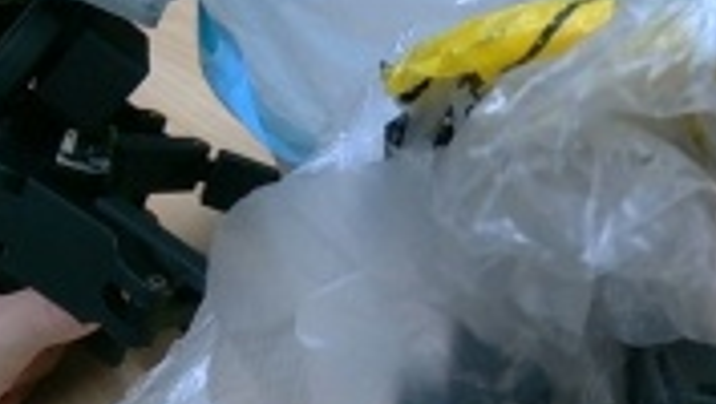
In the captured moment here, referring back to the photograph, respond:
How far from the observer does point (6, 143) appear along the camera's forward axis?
0.274 m

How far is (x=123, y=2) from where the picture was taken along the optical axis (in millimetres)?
265

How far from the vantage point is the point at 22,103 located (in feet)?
0.901

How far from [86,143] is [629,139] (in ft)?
0.763

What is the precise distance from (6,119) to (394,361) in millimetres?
217

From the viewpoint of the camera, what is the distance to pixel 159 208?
0.403 meters

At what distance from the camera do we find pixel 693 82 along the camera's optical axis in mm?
84

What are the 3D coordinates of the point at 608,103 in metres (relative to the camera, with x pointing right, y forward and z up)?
(0.025, 0.085, 0.010)

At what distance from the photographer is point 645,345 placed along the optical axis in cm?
8.5

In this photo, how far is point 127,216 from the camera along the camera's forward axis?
0.882 ft

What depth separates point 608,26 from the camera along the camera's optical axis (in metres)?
0.088

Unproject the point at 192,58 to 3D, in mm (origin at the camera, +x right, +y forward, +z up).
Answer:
(-90, 528, 79)

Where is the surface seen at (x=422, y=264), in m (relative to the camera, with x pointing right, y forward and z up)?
(0.007, 0.088, -0.006)

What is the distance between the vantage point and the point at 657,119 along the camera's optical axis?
85 millimetres
